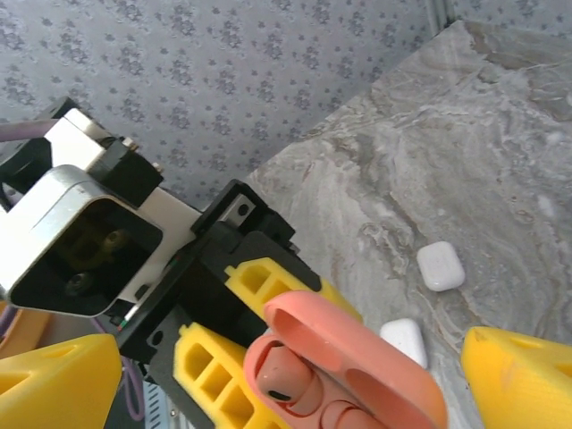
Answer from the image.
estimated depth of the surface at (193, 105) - 27 inches
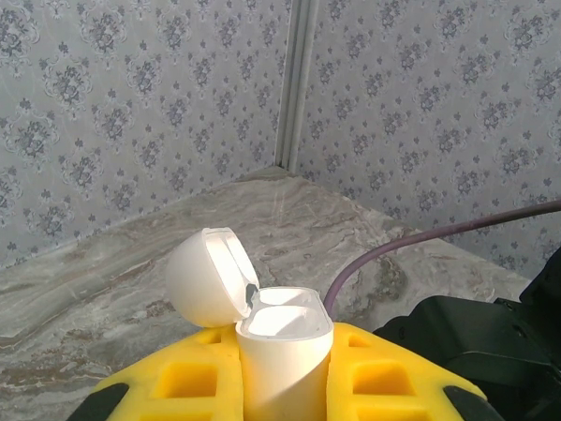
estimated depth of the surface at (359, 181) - 33 inches
